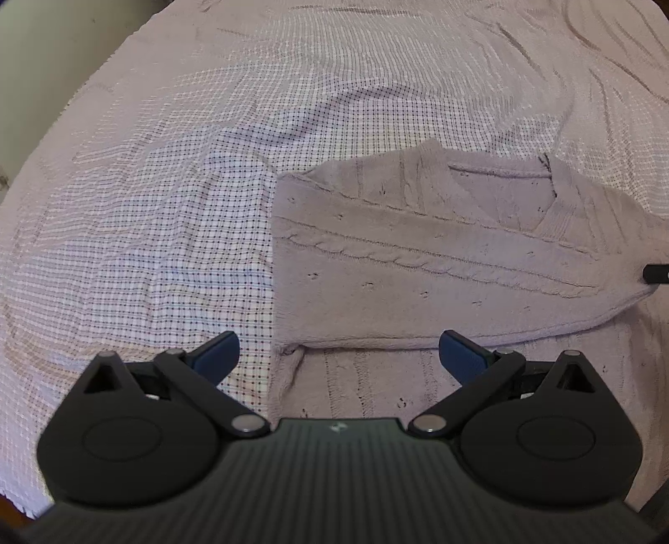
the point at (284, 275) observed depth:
23.4 centimetres
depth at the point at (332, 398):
19.6 centimetres
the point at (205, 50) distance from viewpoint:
42.5 centimetres
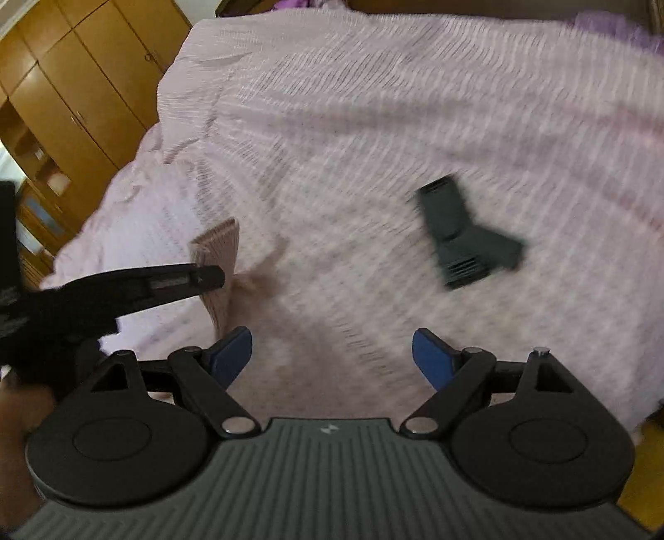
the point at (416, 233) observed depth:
21.7 centimetres
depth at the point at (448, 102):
22.7 centimetres
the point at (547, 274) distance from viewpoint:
15.2 centimetres
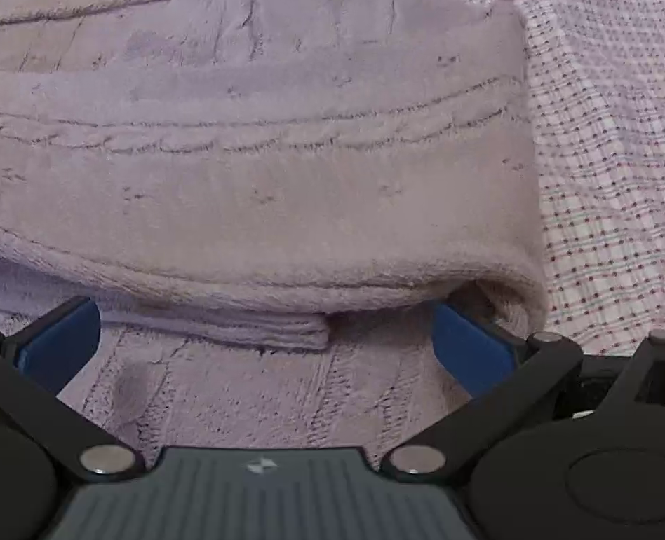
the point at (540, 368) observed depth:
8.6 centimetres
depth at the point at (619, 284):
17.7 centimetres
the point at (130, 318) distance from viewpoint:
16.7 centimetres
